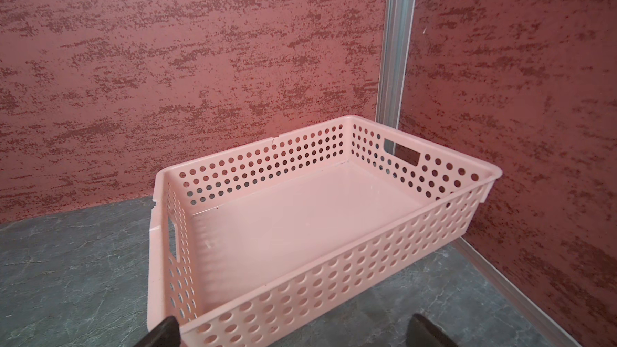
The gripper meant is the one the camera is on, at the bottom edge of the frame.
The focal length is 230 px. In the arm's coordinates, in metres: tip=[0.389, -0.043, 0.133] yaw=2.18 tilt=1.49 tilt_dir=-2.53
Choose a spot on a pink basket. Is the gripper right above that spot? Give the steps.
Pink basket: pixel (304, 213)
Where the gripper would land: below the picture
Offset right in the picture ≈ 0.012 m
Offset up in the picture ≈ 0.223 m
Picture right, in the arm's axes = (cos(yaw), sin(yaw)) = (cos(2.18), sin(2.18)) = (-0.572, 0.820)
Picture up, in the arm's axes = (-sin(yaw), cos(yaw)) = (-0.820, -0.572)
Move = offset right · picture right + offset up · picture up = 0.012 · (-0.572, 0.820) + 0.223 · (-0.820, -0.572) = (-0.190, -0.118) m
Target = tip + move = (0.389, -0.043) + (-0.190, -0.118) = (0.199, -0.161) m
Distance to move = √((-0.190)² + (-0.118)²) = 0.224 m
Lined up (within 0.02 m)? 0.224 ≥ 0.02, so no
